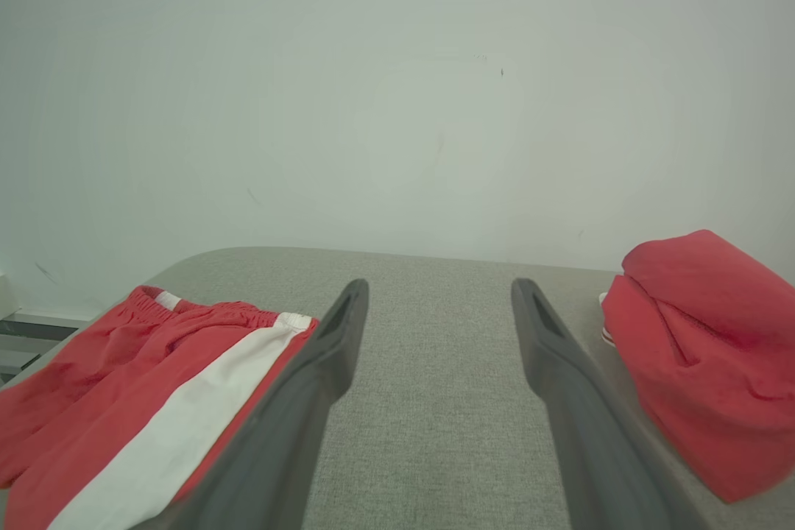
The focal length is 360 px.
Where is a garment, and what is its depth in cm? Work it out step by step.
Position in the image: (744, 366)
Opposite edges: (651, 416), (792, 287)
Apparent size = sqrt((792 - 651)**2 + (416 - 287)**2) = 191 px
Actual size ~ 12.5 cm
Distance = focal length * actual size / apparent size = 360 * 12.5 / 191 = 23.6 cm
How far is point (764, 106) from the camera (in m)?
0.554
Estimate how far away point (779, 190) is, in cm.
61.0
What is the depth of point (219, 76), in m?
0.543
